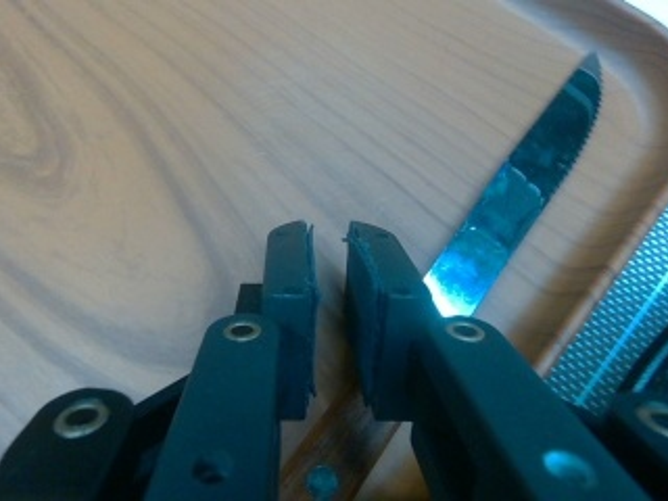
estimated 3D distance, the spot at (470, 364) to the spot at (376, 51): 4 in
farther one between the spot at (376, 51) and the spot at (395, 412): the spot at (376, 51)
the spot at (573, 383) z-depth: 4 in
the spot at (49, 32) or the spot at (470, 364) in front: the spot at (470, 364)
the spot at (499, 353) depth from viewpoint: 3 in
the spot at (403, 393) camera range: 3 in
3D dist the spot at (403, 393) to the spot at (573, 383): 2 in
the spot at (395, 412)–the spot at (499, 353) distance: 1 in
